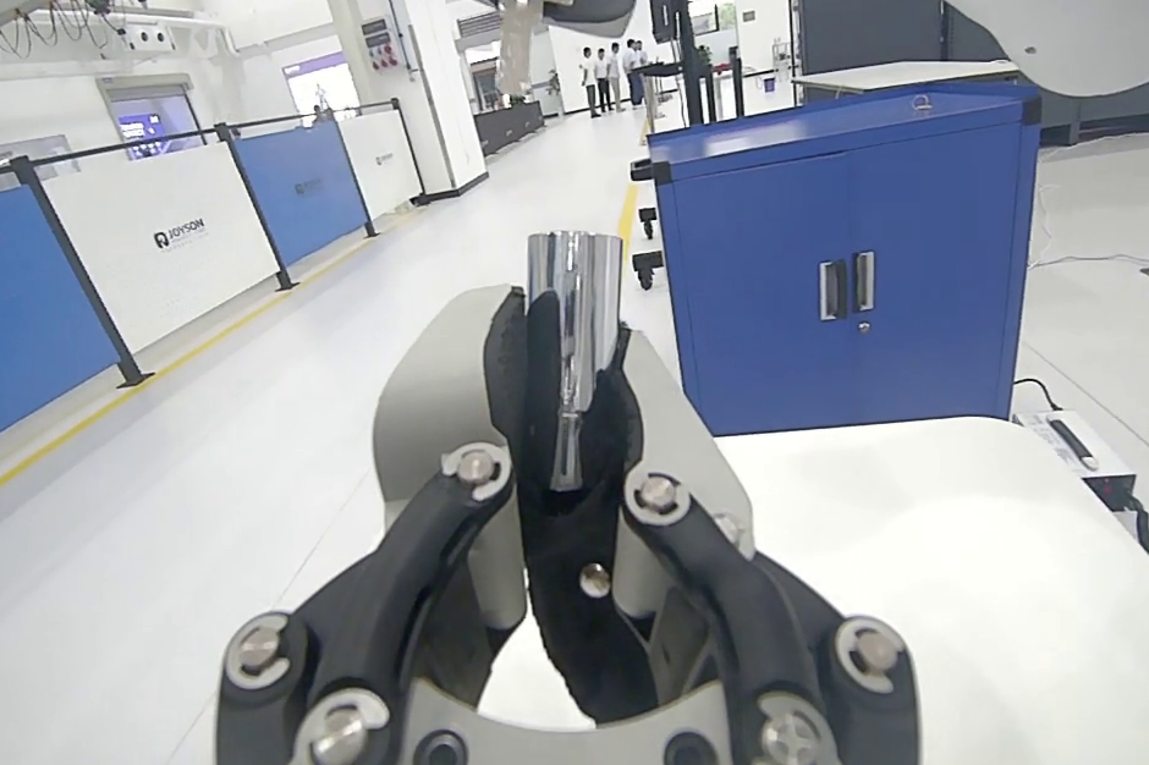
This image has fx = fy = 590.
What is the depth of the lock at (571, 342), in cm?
11.5
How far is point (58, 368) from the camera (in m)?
2.667
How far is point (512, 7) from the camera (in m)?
0.144
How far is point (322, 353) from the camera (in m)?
2.836
